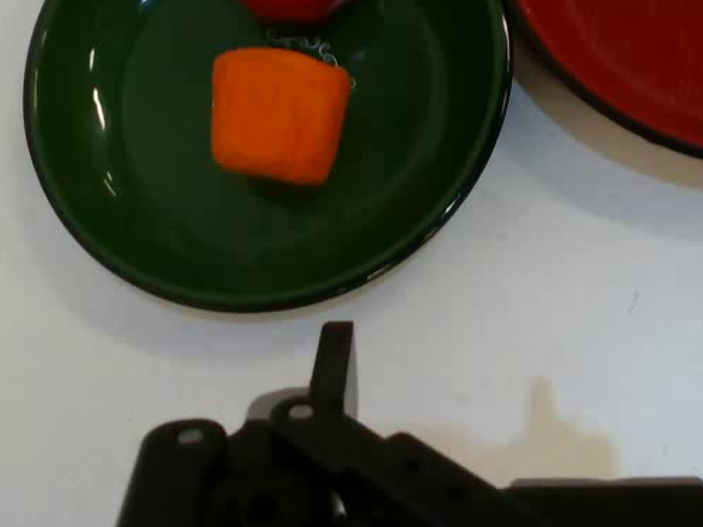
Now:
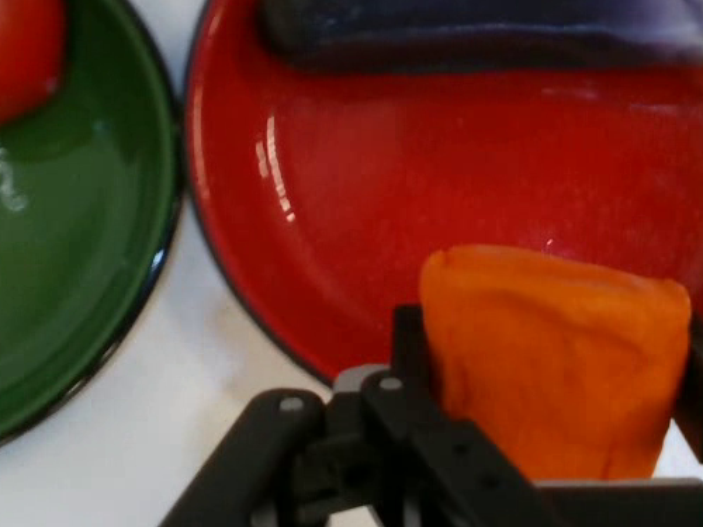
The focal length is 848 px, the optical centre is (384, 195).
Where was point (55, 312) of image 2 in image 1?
[406, 160]
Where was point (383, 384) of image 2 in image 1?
on the gripper
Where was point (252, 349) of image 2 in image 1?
[586, 157]
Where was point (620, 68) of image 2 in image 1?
out of view
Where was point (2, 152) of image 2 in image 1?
[325, 45]
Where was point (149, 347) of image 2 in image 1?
[494, 174]
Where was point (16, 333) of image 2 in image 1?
[377, 183]
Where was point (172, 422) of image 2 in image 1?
[531, 229]
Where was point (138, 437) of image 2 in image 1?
[504, 247]
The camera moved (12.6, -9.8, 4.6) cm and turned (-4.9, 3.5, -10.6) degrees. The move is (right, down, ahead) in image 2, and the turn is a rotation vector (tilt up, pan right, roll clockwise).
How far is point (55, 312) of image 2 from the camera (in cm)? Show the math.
Same point in image 1: (406, 160)
Lens distortion: small
With the camera's turn undone = (406, 160) rotated by (4.9, -3.5, 10.6) degrees = (367, 87)
Disparity in x = 367 - 55 = 312 px
Pixels from centre = 367 - 384 = -17 px
Depth = (focal length · move right - pixels from centre · move ahead) / disparity = (848 · 12.6 - (-17) · 4.6) / 312 = (10684.8 - (-78.2)) / 312 = 10763 / 312 = 34.5 cm
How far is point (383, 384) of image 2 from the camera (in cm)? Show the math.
Same point in image 1: it moves with the camera, so can't triangulate
Depth by eye ≈ 13.7 cm
